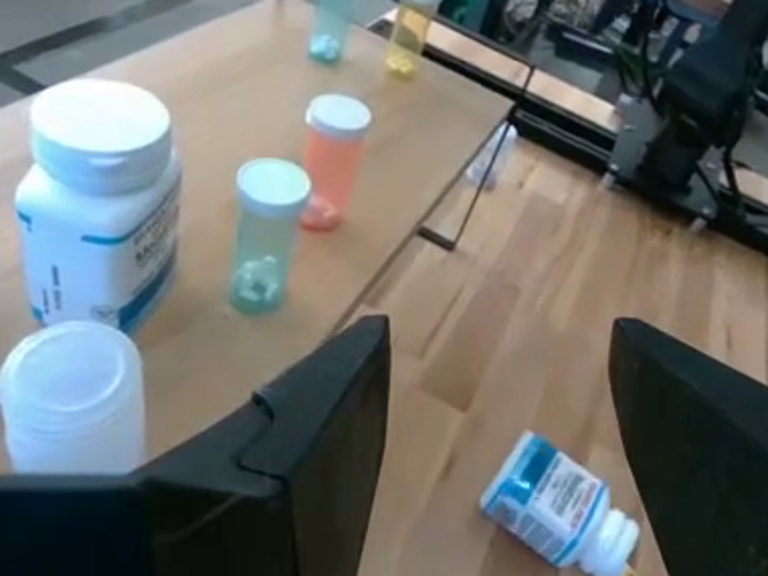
Q: Which direction would be a mistaken instruction for sliding from the broad white blue-labelled bottle near (x=102, y=201) over to the yellowish vial near (x=419, y=21) in this image, left or right?
1: right
2: left
A: 2: left
Q: If a laser pointer held at the green vial near (x=269, y=231) put its dot on the broad white blue-labelled bottle near (x=102, y=201), in which direction across the image was it shining, right or left?
1: right
2: left
A: 2: left
Q: If this picture were rotated 90 degrees clockwise, which of the blue-green vial near (x=338, y=5) or the green vial near (x=269, y=231) would be further left?
1: the green vial
2: the blue-green vial
A: 1: the green vial
Q: In image terms, which way, left or right, should the gripper shift to go from the yellowish vial near (x=419, y=21) over to the green vial near (x=269, y=231)?
1: right
2: left
A: 2: left
Q: Picture a shutter sliding down over the image from the top. Which gets covered first: the yellowish vial near (x=419, y=21) or the green vial near (x=269, y=231)?
1: the yellowish vial
2: the green vial
A: 1: the yellowish vial
